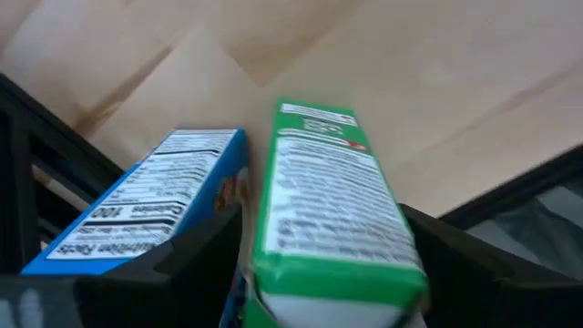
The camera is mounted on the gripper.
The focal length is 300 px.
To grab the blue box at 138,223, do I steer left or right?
Left

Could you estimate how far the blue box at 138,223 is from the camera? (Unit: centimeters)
9.8 cm

